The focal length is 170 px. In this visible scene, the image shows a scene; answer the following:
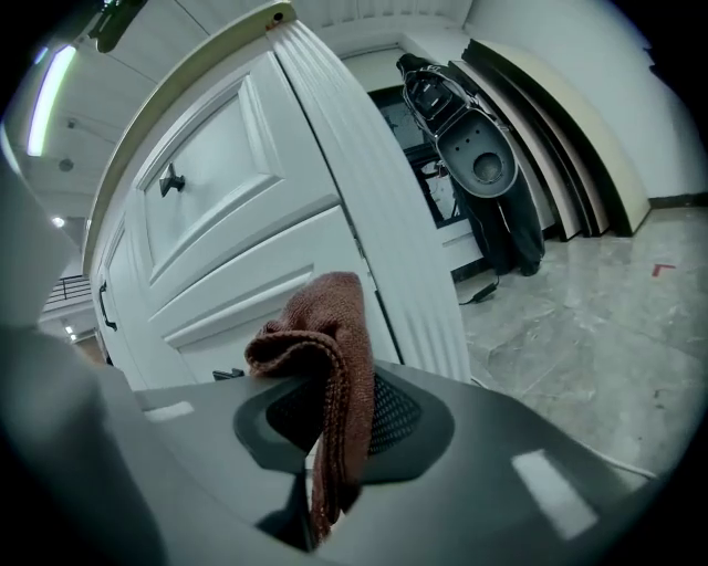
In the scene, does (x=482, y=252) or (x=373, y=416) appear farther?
(x=482, y=252)

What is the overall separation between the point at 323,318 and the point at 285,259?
0.052 metres

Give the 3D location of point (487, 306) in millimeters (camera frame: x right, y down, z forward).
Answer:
(643, 141, 668)

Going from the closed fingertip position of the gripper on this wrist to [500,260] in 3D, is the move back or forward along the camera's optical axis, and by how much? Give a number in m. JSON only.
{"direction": "forward", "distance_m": 0.726}

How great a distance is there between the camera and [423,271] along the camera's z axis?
0.102 metres

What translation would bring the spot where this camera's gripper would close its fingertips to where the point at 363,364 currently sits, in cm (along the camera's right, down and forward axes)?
(1.2, -0.8, -2.6)

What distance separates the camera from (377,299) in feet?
0.357

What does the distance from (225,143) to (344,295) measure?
0.583ft

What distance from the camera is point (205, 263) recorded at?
0.118 m

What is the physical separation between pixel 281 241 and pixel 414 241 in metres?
0.087

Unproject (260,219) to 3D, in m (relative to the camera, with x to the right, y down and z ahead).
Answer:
(-0.067, -0.042, 0.108)

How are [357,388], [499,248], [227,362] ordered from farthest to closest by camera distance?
[499,248], [227,362], [357,388]

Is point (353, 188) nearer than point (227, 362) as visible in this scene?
Yes

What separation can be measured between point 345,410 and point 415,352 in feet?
0.207

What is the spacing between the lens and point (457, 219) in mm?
1073

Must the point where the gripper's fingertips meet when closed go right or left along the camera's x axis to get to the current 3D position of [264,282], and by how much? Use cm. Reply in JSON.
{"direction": "left", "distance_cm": 5.6}

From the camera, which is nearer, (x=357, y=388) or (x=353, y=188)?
(x=357, y=388)

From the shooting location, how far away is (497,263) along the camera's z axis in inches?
33.48

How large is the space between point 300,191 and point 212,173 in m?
0.102

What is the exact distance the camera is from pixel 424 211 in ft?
0.321

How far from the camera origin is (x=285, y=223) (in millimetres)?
107

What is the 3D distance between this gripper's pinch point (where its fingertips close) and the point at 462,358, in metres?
0.093

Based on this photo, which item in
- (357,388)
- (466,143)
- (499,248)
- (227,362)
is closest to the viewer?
(357,388)

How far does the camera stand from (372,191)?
9.9 centimetres

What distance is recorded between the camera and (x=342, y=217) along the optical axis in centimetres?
10.2

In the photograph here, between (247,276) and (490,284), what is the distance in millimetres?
984

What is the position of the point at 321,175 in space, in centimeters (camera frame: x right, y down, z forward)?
(-2.1, -6.9, 10.1)
